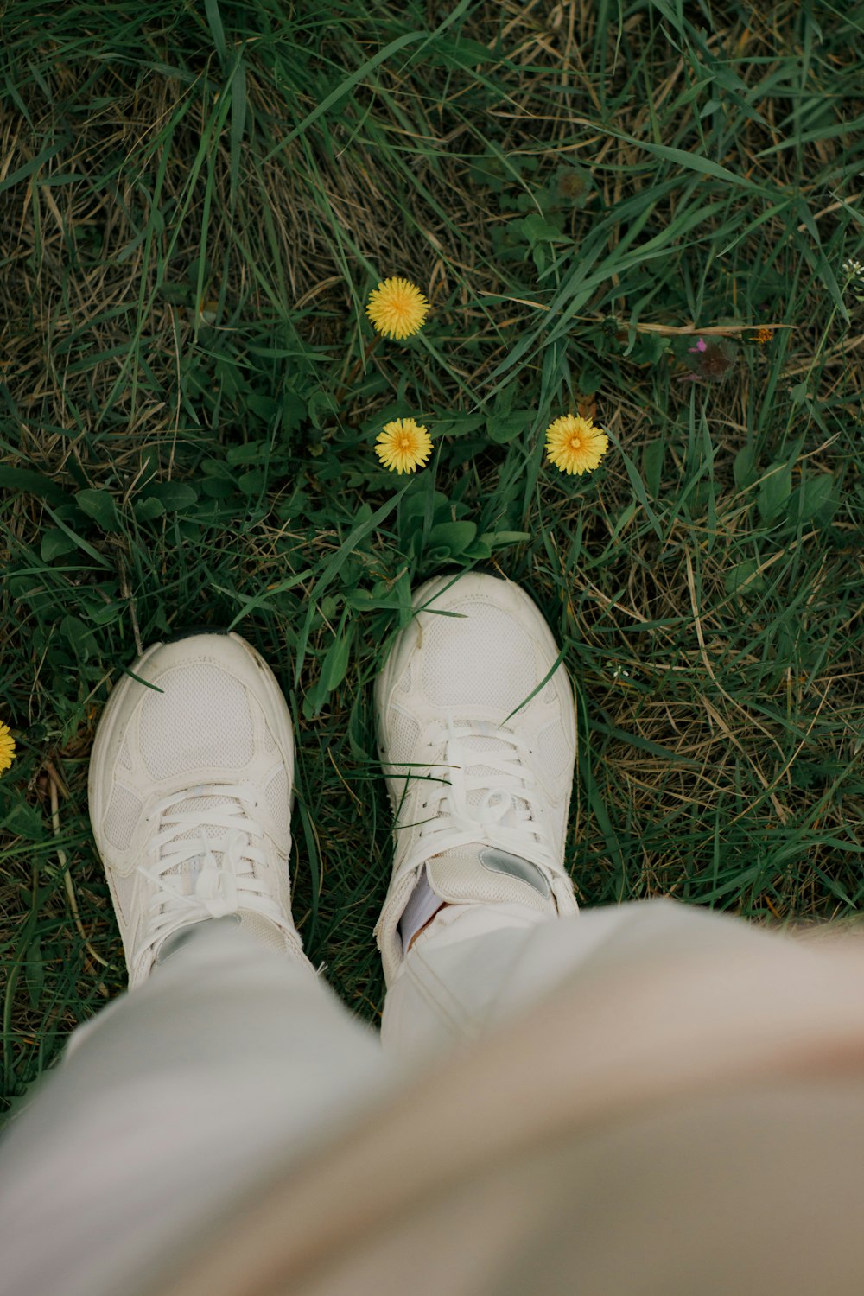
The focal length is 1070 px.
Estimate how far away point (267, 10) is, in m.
0.516
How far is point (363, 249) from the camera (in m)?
0.553
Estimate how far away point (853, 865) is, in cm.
60.2
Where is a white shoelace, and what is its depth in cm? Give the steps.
Position in the image: (212, 871)
Endpoints: (155, 949), (231, 784)
Span in the image = sqrt((231 - 155)^2 + (949 - 784)^2) = 182 px
Actual span ≈ 9.5 cm
Depth = focal length * actual span / span in the image = 1070 * 9.5 / 182 = 55.9 cm
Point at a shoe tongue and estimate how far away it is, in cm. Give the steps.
Position in the image: (488, 878)
Endpoints: (427, 866), (550, 889)
Span in the image = sqrt((550 - 427)^2 + (889 - 866)^2) = 125 px
Actual span ≈ 6.4 cm
Depth = focal length * actual span / span in the image = 1070 * 6.4 / 125 = 54.8 cm
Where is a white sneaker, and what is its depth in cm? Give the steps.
Position in the image: (477, 752)
Endpoints: (477, 573), (477, 899)
Span in the image = 899 - 573 = 326 px
Actual span ≈ 17.7 cm
Depth = focal length * actual span / span in the image = 1070 * 17.7 / 326 = 58.1 cm
